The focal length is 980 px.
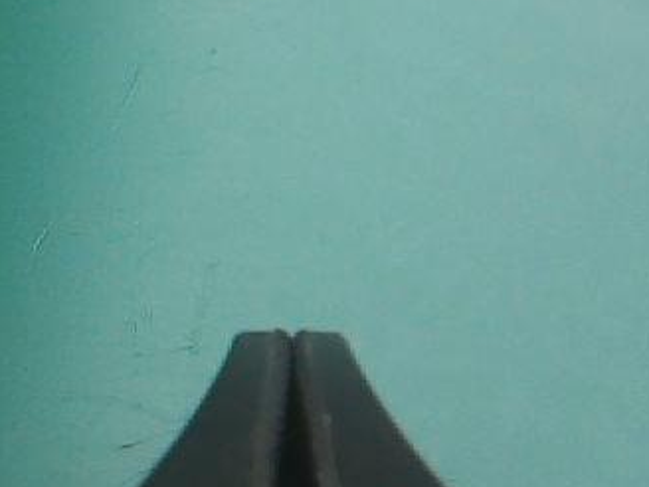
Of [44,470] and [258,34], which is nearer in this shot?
[44,470]

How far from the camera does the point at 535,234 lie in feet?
1.379

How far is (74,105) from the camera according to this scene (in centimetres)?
42.8

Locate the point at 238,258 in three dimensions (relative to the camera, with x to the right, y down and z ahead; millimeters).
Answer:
(-36, 6, 406)

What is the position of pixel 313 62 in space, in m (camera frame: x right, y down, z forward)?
(-0.005, -0.084, 0.446)

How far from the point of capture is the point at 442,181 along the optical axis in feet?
1.401

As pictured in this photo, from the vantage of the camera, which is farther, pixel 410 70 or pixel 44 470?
pixel 410 70

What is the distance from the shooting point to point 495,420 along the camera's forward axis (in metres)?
0.389

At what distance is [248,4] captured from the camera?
456 millimetres

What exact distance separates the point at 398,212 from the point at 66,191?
0.142 metres

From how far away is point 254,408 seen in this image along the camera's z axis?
99mm

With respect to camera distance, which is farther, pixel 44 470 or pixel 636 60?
pixel 636 60

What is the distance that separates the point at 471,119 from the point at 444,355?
0.360ft

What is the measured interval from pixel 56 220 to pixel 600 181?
0.769 ft

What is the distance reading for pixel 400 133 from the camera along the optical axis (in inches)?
17.11

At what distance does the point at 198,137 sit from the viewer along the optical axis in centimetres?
42.7

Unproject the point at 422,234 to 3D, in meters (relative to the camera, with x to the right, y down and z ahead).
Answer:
(0.041, -0.004, 0.417)

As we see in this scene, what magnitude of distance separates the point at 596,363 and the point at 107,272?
0.199 metres

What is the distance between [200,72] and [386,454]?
367 millimetres

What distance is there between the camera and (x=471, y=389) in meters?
0.394

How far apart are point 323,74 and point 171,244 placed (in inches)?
4.23
